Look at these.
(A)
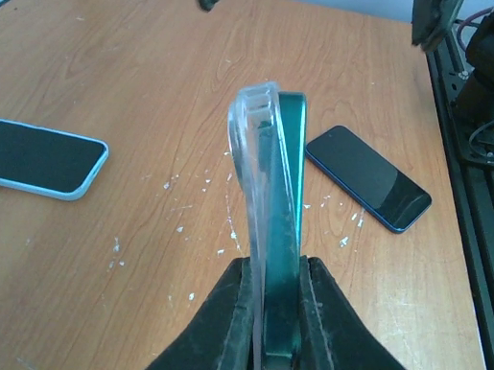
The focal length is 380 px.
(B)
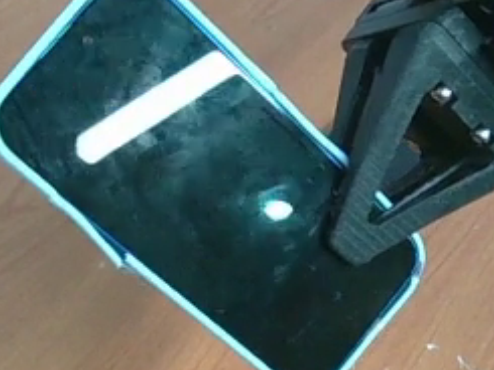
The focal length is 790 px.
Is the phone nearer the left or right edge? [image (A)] right
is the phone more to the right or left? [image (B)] left
